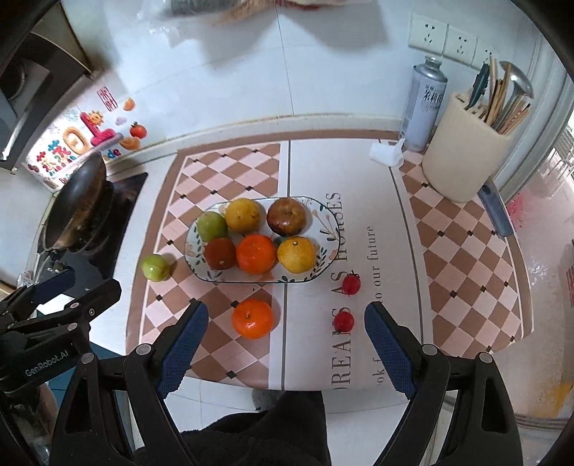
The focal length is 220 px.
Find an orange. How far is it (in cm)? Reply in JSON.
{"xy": [252, 319], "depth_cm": 29.6}
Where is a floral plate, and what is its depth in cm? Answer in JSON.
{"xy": [321, 228], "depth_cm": 38.0}
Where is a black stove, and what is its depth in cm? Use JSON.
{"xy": [98, 257], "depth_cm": 44.2}
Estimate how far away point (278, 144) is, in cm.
50.8
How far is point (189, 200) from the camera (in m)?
0.47
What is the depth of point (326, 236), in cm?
37.1
